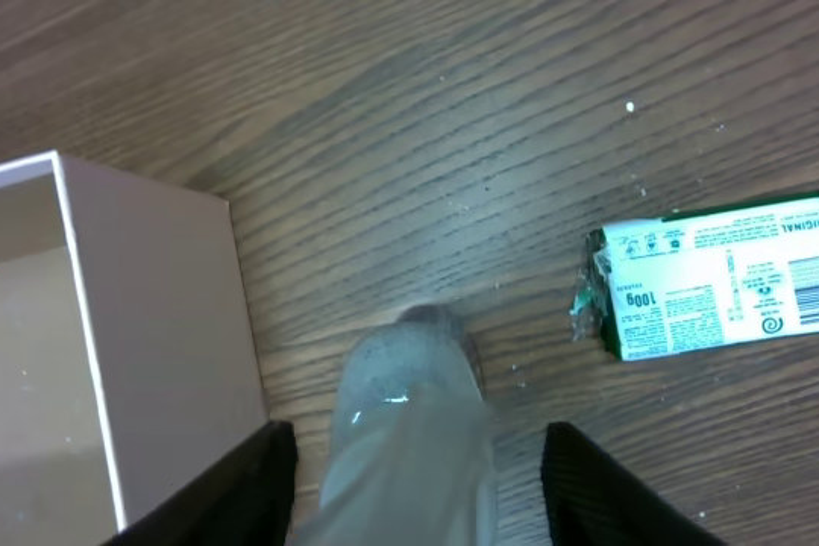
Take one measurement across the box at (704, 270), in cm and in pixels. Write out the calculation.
Physical size ≈ 5.4 cm
Opposite edges: (695, 211), (716, 346)
Apparent size = √((716 - 695)² + (346 - 211)²) = 137 px
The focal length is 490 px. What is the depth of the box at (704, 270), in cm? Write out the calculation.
Distance = focal length × physical size / apparent size = 490 × 5.4 / 137 = 19.3 cm
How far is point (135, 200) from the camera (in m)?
0.190
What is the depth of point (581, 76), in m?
0.230
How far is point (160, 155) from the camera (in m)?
0.263
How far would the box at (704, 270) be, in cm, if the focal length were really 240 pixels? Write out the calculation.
Distance = focal length × physical size / apparent size = 240 × 5.4 / 137 = 9.5 cm
